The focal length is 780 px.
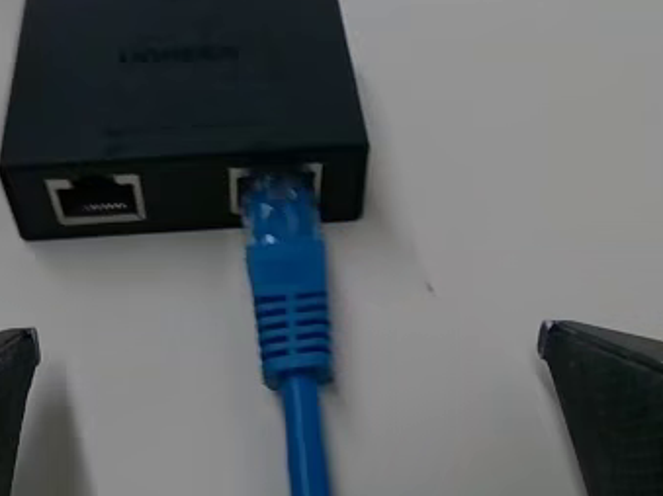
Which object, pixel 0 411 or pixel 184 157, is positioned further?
pixel 184 157

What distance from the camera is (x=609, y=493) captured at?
0.285 ft

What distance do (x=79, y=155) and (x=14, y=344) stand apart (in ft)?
0.11

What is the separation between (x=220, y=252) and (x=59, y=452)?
0.130ft

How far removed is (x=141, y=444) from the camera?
0.327 feet

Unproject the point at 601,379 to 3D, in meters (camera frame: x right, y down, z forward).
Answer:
(0.029, 0.015, 0.090)

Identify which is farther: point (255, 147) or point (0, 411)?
point (255, 147)

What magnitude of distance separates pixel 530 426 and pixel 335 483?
0.03m

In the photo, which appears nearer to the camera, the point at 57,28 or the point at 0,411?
the point at 0,411

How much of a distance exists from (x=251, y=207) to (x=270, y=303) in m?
0.02

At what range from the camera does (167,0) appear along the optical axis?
0.424 ft

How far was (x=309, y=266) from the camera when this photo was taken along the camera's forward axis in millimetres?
108

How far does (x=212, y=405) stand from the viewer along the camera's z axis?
104 millimetres

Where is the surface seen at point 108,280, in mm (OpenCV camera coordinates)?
(-34, 5, 116)

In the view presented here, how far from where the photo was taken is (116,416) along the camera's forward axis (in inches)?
4.00

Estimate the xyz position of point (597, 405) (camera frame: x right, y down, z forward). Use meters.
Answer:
(0.029, 0.017, 0.090)

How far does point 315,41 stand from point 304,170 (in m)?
0.02

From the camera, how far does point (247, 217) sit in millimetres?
113

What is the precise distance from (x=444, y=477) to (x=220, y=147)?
0.177 ft

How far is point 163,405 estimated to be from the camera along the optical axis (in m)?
0.10

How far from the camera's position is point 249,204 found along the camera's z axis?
0.12 metres
